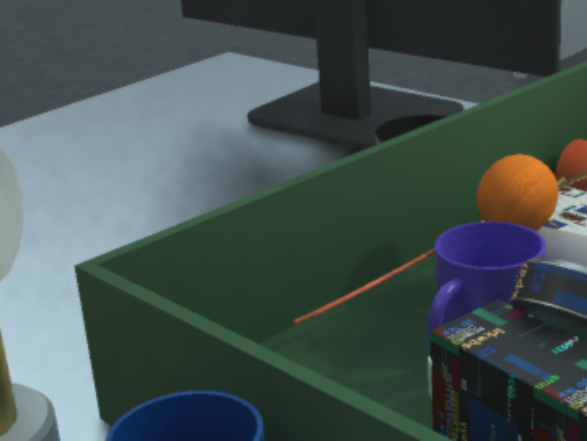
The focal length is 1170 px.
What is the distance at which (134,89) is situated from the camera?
61.23 inches

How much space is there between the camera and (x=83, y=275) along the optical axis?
78.8 centimetres

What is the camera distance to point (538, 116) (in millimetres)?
1089

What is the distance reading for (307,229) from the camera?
0.918m

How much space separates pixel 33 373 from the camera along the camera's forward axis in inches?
35.75

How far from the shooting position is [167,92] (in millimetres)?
1533

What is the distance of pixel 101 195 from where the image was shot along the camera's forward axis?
122.6 centimetres

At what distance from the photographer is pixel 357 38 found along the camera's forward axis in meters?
1.321
